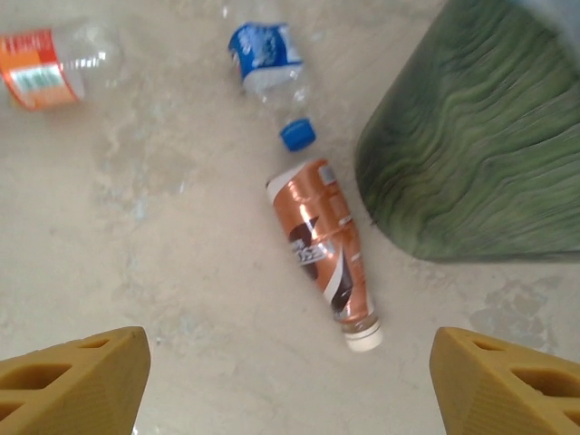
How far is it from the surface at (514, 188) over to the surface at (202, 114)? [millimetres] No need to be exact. About 270 mm, straight-line.
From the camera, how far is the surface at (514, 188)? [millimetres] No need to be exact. Somewhere near 173 mm.
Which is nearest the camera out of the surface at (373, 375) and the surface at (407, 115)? The surface at (407, 115) is in front.
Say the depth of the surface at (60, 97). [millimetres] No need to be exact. Looks like 288 mm.
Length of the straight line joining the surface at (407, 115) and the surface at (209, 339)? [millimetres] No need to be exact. I'd say 236 mm.
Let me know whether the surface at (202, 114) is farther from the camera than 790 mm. nope
